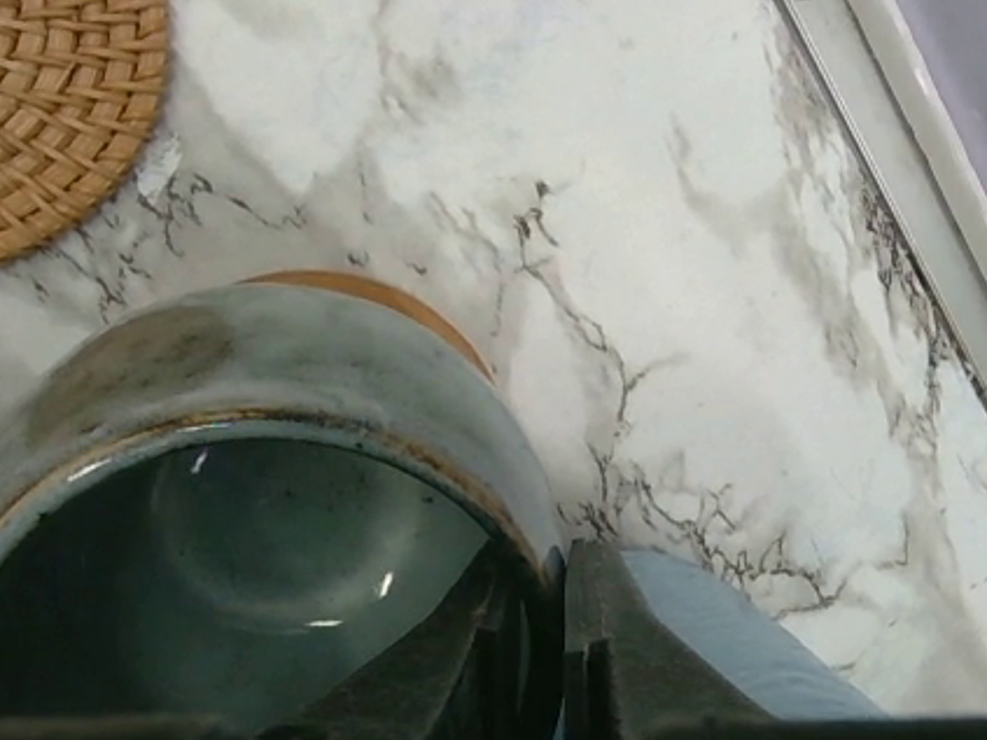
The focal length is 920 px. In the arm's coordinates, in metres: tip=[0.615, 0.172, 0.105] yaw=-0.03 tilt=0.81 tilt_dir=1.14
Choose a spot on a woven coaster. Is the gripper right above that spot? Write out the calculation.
Woven coaster: at (3, 3)
Spot straight below the gripper: (433, 471)
Error right in the image ≈ -0.080 m
Error up in the image ≈ 0.096 m
Image right, in the arm's axes = (cos(yaw), sin(yaw)) = (cos(-0.03), sin(-0.03)) = (1.000, -0.030)
Image up, in the arm's axes = (-sin(yaw), cos(yaw)) = (0.030, 1.000)
Move = error right * image right + error up * image up = -0.080 * (1.000, -0.030) + 0.096 * (0.030, 1.000) = (-0.077, 0.098) m
New position = tip + move = (0.615, 0.172) + (-0.077, 0.098) = (0.538, 0.270) m
Distance to move = sqrt((-0.077)^2 + 0.098^2) = 0.125 m
Lined up (within 0.02 m)? 0.125 >= 0.02, so no
